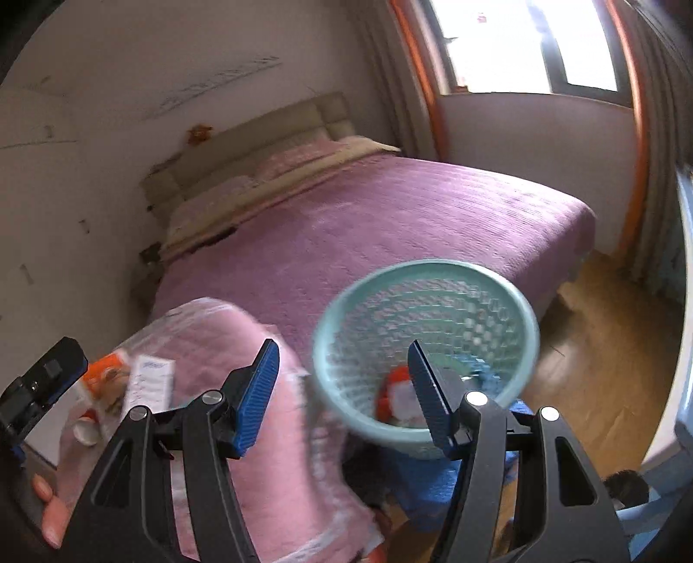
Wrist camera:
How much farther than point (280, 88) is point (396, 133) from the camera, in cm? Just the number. 47.8
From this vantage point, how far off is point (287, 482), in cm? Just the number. 18.2
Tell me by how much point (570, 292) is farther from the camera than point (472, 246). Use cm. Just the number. 31.8
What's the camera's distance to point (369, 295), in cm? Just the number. 39.1
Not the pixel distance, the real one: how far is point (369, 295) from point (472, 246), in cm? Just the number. 42.1
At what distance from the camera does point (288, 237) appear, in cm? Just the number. 107.2
